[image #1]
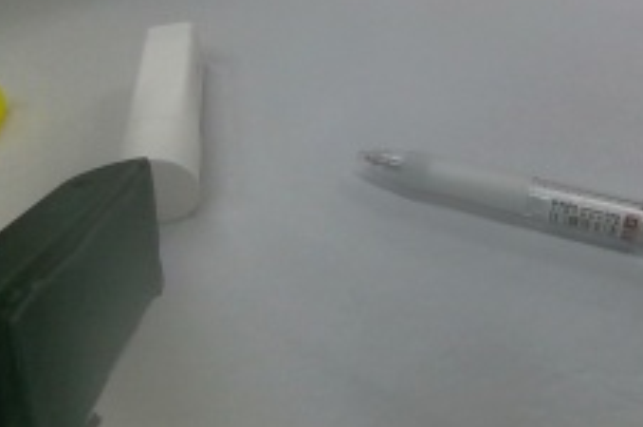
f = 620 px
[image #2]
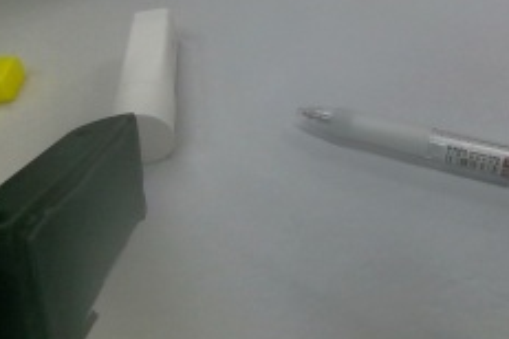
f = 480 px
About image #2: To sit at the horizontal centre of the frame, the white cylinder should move right.
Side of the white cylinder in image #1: left.
